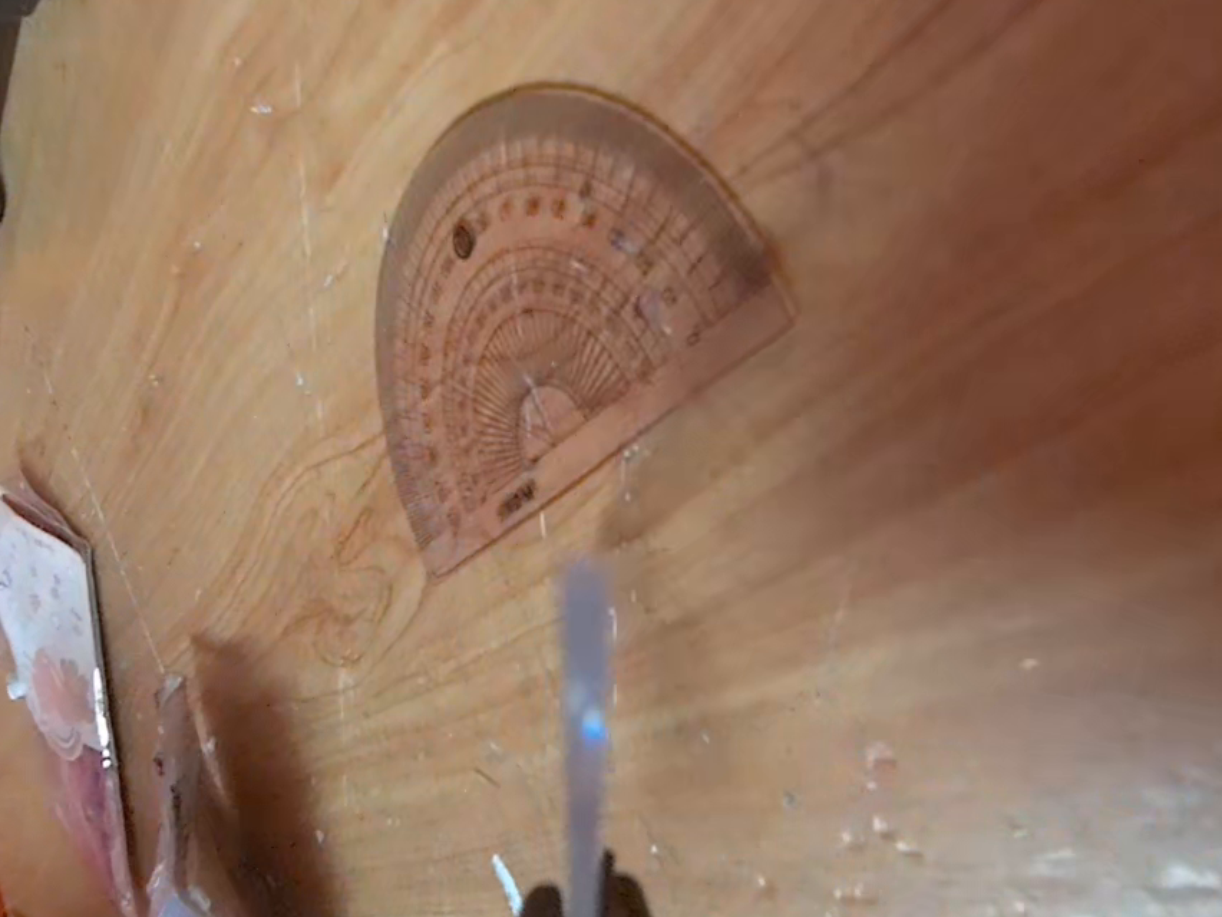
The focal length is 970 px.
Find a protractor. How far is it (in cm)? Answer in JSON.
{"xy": [565, 319], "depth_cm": 14.6}
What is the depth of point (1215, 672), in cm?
9.1
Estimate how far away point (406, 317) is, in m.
0.176
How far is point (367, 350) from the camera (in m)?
0.189
